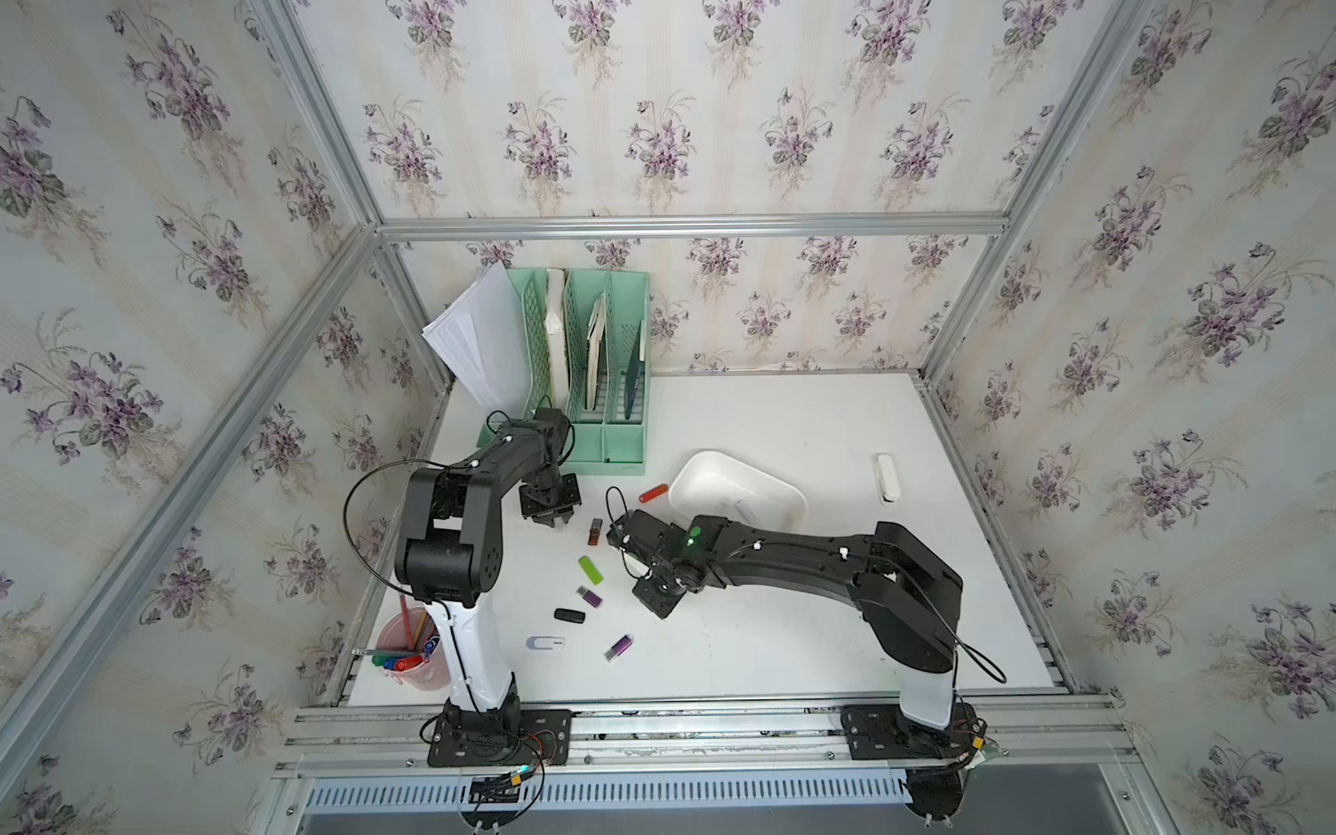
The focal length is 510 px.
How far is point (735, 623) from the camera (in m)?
0.857
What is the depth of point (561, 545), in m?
0.951
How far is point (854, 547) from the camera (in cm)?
50.9
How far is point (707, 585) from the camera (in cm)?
62.0
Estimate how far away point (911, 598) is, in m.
0.471
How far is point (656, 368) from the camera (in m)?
1.273
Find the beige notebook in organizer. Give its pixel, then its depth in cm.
(593, 359), 103.3 cm
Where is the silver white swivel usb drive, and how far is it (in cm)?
(545, 643), 82.6 cm
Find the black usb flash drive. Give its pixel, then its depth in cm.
(577, 617), 86.2 cm
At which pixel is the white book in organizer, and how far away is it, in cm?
(556, 362), 100.9 cm
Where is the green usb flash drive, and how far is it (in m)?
(592, 572), 0.912 m
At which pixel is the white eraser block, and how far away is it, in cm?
(888, 475), 101.0 cm
